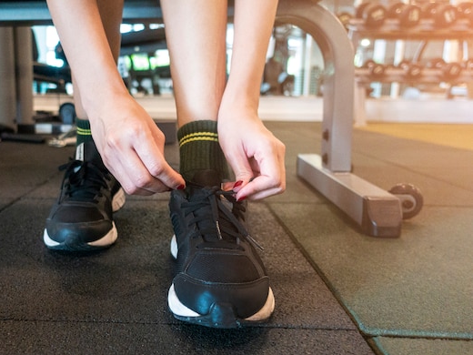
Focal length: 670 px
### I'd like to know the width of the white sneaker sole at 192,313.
10.2 centimeters

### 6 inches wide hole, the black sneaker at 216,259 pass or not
Yes

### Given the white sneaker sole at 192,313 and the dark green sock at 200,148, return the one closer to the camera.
The white sneaker sole

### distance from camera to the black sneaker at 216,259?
66.7 centimeters

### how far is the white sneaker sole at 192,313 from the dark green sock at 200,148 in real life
19.9 centimeters

